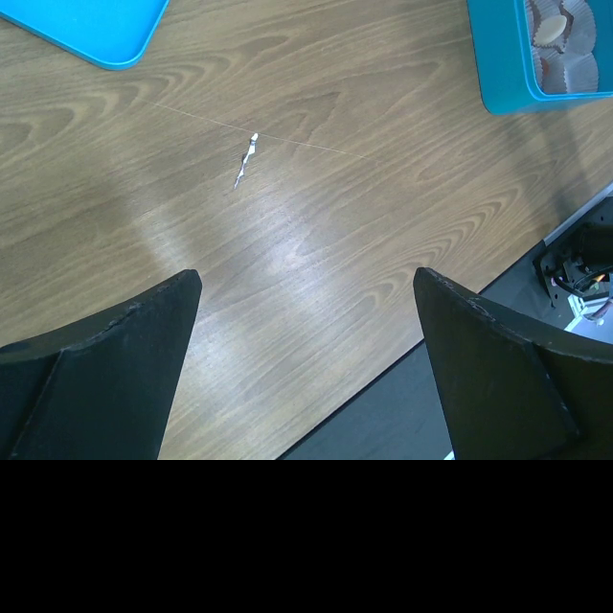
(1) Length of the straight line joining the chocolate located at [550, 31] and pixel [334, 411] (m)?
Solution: 0.474 m.
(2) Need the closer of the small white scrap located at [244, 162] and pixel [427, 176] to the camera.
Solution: The small white scrap located at [244, 162].
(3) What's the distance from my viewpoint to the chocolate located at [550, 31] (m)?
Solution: 0.424 m.
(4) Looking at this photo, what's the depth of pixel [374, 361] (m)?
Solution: 0.345 m.
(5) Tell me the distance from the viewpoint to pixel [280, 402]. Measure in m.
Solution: 0.304 m.
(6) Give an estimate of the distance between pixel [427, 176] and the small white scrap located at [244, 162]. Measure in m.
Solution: 0.191 m.
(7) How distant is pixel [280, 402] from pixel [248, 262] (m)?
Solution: 0.118 m.
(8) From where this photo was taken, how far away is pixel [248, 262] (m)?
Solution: 0.295 m.
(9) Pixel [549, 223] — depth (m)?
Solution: 0.469 m.
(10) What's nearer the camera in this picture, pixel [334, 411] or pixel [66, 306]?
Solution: Pixel [66, 306].
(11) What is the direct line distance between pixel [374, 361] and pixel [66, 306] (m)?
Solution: 0.252 m.
